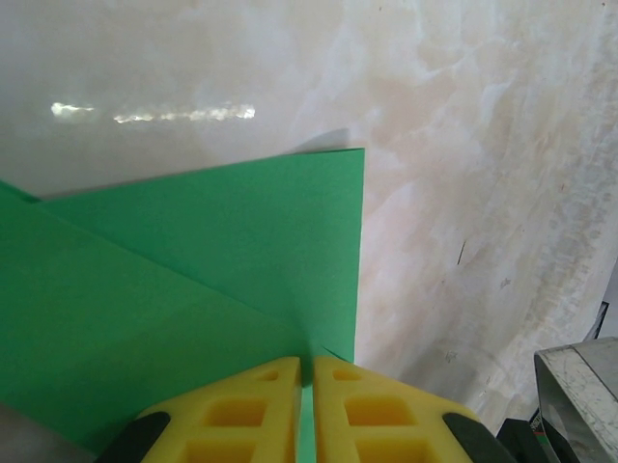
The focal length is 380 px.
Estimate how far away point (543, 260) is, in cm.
23.4
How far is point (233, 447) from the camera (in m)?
0.059
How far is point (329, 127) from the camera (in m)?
0.078
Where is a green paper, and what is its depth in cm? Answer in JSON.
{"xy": [108, 333], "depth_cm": 5.8}
